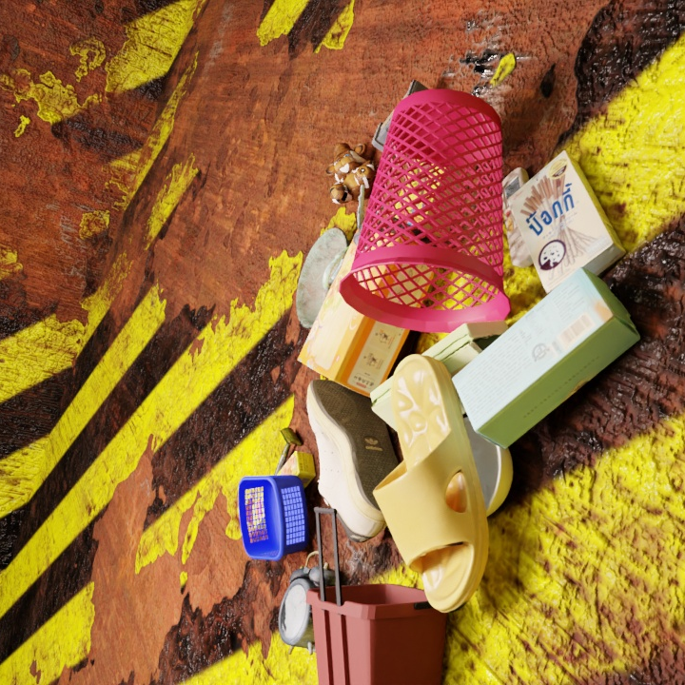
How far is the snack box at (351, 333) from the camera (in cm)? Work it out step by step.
Edges: (356, 243), (301, 362)
Real size parallel to the image plane: about 16.7 cm
Size in pixels = sqrt((356 - 301)^2 + (362 - 243)^2) = 131 px
Focal length: about 870 px
Distance = focal length * real size / size in pixels = 870 * 16.7 / 131 = 110.9 cm
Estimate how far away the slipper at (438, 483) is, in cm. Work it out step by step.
Edges: (399, 364), (457, 609)
Real size parallel to the image plane: about 25.1 cm
Size in pixels = sqrt((457 - 399)^2 + (609 - 364)^2) = 252 px
Distance = focal length * real size / size in pixels = 870 * 25.1 / 252 = 86.7 cm
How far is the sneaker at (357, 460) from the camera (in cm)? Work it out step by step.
Edges: (336, 382), (358, 542)
Real size parallel to the image plane: about 20.3 cm
Size in pixels = sqrt((358 - 336)^2 + (542 - 382)^2) = 162 px
Distance = focal length * real size / size in pixels = 870 * 20.3 / 162 = 109.0 cm
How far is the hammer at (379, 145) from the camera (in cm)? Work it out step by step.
Edges: (422, 84), (353, 239)
Real size parallel to the image plane: about 22.0 cm
Size in pixels = sqrt((422 - 353)^2 + (239 - 84)^2) = 170 px
Distance = focal length * real size / size in pixels = 870 * 22.0 / 170 = 112.6 cm
